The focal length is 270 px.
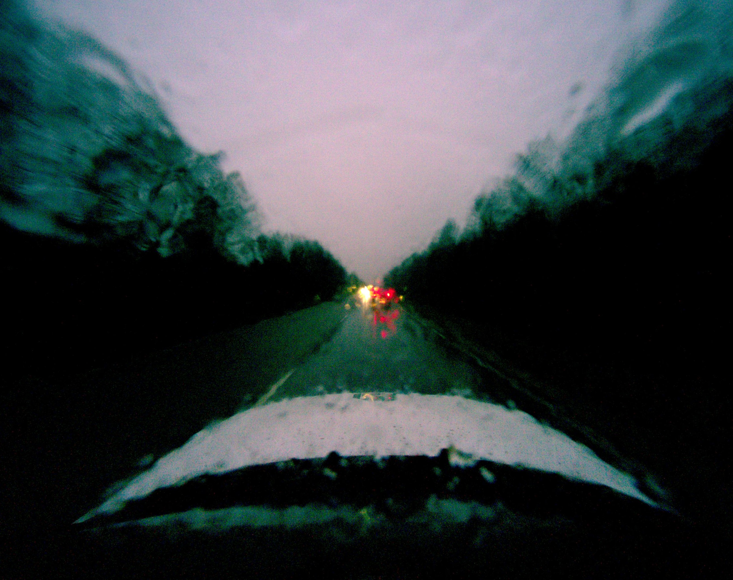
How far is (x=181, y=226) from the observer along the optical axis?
1542cm

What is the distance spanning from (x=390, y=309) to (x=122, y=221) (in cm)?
1678

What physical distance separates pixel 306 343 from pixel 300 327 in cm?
366

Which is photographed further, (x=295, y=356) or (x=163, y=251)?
(x=163, y=251)

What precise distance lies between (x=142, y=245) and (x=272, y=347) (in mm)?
10263

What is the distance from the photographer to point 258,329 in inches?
418

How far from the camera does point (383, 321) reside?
888 inches

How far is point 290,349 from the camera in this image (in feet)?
23.0

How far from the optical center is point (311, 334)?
31.1 ft

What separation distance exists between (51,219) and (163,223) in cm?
455

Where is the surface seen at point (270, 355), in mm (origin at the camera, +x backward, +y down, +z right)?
(-6524, 1584, -2406)

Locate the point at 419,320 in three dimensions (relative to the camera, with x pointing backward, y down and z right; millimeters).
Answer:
(-13135, 1520, 2313)

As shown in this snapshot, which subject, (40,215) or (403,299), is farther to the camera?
(403,299)

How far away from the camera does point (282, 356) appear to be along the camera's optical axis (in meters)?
6.36

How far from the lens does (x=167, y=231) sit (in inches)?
588

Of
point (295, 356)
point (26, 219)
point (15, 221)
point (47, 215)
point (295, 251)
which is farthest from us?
point (295, 251)

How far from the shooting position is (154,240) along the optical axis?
13.2 meters

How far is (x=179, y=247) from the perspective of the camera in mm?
14851

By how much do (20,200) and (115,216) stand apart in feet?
11.6

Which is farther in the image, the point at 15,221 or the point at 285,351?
the point at 15,221

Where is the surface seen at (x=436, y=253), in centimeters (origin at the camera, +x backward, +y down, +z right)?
(-4583, -582, 1085)

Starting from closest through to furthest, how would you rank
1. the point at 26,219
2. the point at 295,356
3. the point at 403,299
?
the point at 295,356 < the point at 26,219 < the point at 403,299

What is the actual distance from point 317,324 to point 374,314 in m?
10.8
